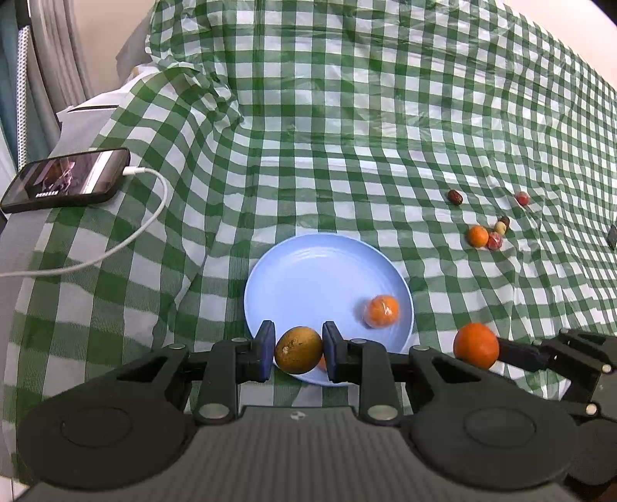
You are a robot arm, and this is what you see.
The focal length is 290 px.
**Question:** Give me the range from the camera to pixel x=500, y=229. Use inches. Just the number.
**Answer:** 17.3

**Question:** Give me the range from the camera to pixel x=216, y=189. Use inches. Just the number.
**Answer:** 16.7

**Question:** Give me the range from the camera to pixel x=297, y=323. Use inches. Just the number.
**Answer:** 12.9

**Question:** Give me the range from the camera to pixel x=268, y=391. Use inches. Just the number.
**Answer:** 10.4

**Question:** Give me the range from the camera to pixel x=216, y=217. Use inches. Just the number.
**Answer:** 15.5

**Question:** Give me the range from the camera to pixel x=396, y=203. Use inches. Just the number.
**Answer:** 18.5

